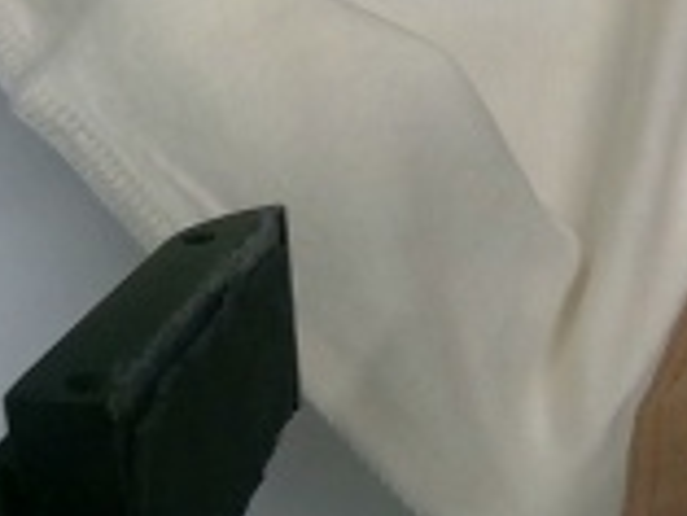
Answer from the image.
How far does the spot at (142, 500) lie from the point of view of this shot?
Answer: 6.8cm
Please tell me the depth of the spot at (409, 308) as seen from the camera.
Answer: 15.4cm
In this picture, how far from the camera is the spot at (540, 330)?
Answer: 15.9cm
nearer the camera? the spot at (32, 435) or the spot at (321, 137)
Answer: The spot at (32, 435)
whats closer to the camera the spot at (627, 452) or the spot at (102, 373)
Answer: The spot at (102, 373)
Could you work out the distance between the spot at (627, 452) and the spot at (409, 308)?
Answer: 4.3cm
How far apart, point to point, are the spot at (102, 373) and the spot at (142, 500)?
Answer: 0.9cm
